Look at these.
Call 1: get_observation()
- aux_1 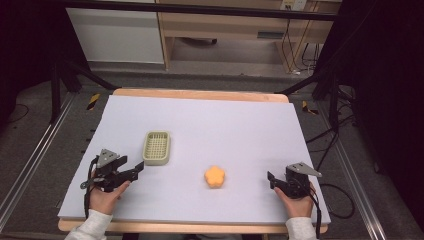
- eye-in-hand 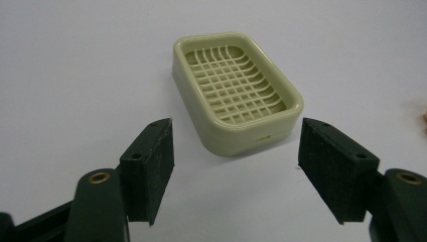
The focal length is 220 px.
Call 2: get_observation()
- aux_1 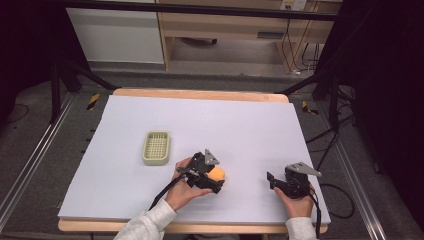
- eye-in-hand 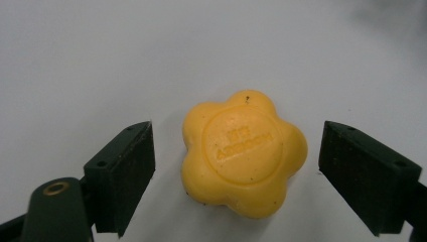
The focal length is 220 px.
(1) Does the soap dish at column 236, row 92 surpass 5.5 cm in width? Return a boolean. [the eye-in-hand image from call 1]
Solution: True
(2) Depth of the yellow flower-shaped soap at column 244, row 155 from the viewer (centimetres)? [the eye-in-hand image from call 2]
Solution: The yellow flower-shaped soap at column 244, row 155 lies at roughly 10.1 cm from the camera.
